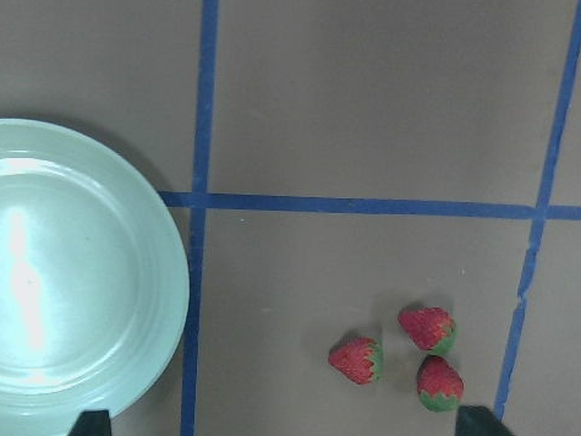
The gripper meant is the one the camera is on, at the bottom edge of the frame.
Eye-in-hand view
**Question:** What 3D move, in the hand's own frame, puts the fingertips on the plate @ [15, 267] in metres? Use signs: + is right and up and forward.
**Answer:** [-0.156, 0.008, 0.199]

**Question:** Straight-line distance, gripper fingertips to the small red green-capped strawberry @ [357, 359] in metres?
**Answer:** 0.235

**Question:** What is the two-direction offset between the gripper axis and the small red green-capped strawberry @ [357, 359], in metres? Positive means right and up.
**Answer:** [0.062, -0.057]

